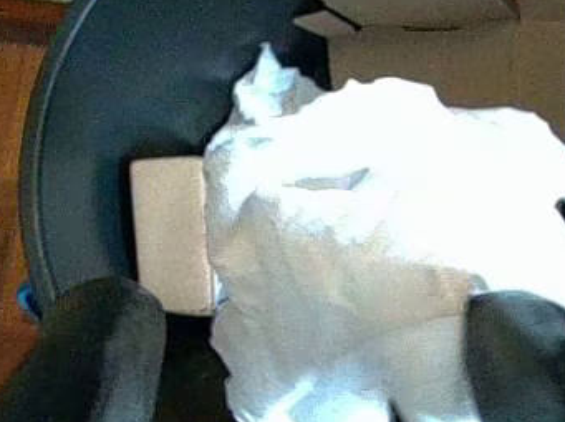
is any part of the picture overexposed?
yes, the upper right middle

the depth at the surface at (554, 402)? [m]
0.070

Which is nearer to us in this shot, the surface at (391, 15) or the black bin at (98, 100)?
black bin at (98, 100)

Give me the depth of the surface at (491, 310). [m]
0.092

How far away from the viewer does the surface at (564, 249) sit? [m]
0.133

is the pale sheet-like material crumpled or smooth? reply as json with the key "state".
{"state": "crumpled"}

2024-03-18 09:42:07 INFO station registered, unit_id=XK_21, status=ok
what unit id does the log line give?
XK_21

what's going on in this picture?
two dark gripper fingers are at the lower edge of a view into a dark round-edged container, with a crumpled white material, a small tan block-like item and some brown cardboard in it or nearby.

